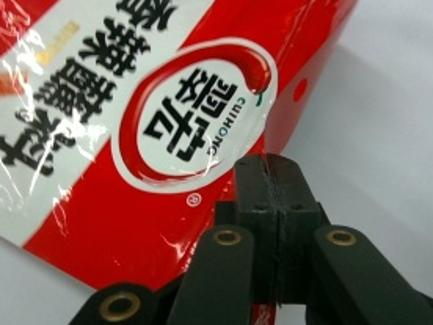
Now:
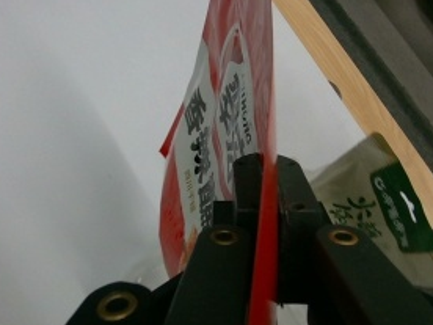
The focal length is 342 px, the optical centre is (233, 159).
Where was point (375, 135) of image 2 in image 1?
out of view
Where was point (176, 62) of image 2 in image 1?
out of view
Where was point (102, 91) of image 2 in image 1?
out of view
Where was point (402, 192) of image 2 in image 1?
out of view
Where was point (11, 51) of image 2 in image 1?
out of view
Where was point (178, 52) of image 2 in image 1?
out of view
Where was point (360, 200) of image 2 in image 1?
out of view
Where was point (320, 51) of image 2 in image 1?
out of view
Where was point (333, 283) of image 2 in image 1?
on the gripper
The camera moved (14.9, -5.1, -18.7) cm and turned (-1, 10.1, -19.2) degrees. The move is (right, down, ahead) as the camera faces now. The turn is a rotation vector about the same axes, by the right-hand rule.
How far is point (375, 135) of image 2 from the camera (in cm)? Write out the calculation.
Match in image 1: out of view, so can't triangulate
Depth by eye ≈ 27.2 cm
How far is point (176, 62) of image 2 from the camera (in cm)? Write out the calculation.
Match in image 1: out of view, so can't triangulate
Depth by eye ≈ 42.8 cm
